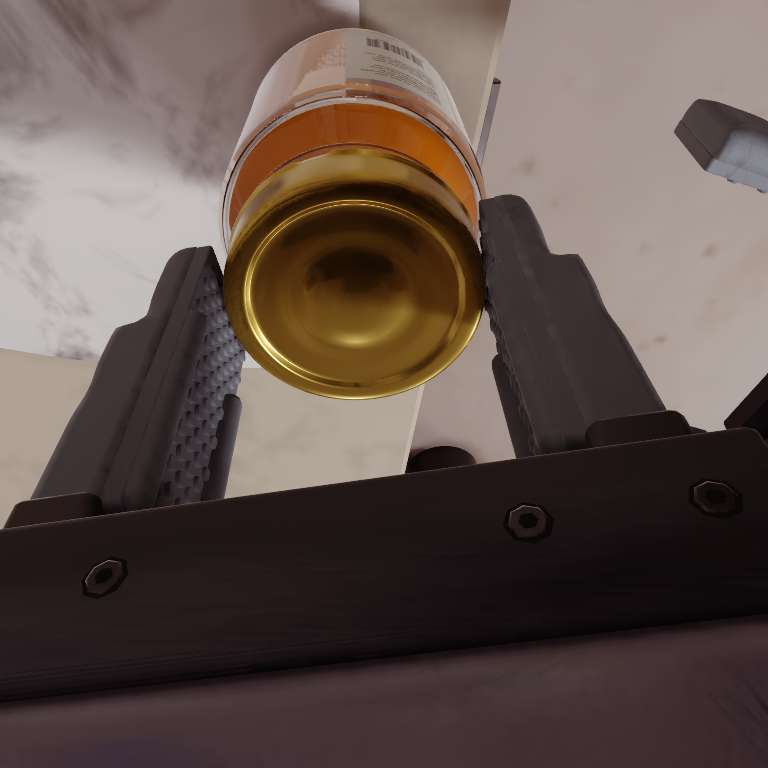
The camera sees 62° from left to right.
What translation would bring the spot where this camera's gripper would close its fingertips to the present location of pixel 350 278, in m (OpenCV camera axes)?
(0.000, 0.003, -0.012)

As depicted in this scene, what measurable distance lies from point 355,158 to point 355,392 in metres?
0.06

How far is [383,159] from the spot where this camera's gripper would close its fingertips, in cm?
2.9

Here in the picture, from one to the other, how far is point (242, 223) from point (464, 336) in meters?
0.06

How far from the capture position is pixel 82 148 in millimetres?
236

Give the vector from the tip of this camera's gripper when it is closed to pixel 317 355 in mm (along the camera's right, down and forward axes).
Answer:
(-9, 19, 2)

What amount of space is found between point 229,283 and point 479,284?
0.06 m

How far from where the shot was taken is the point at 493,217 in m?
0.13

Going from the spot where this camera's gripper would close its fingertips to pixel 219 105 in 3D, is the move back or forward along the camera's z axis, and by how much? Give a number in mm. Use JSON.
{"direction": "forward", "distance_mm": 76}

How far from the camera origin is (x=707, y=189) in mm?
1232

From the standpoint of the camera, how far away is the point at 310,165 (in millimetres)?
132

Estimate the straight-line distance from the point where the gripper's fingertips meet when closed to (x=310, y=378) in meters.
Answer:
0.03

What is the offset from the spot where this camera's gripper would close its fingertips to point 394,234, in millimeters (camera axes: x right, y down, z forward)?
(9, -6, -17)

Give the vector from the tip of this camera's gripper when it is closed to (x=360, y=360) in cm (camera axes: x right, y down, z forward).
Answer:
(0.1, 2.0, 0.4)

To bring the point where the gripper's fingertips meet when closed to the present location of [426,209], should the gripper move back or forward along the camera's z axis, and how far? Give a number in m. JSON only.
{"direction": "back", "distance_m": 0.022}

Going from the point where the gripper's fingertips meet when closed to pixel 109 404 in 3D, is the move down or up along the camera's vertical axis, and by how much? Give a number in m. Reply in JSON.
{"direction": "down", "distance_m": 0.029}

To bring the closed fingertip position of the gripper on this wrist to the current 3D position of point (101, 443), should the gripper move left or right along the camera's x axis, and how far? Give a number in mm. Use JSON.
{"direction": "left", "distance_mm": 36}

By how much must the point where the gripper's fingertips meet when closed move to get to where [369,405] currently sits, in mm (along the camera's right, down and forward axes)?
(0, 37, 175)

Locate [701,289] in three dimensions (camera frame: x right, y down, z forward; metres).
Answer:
(0.691, -0.206, 1.383)

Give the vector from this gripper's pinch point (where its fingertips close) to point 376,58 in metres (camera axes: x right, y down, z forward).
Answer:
(0.005, -0.061, 0.019)
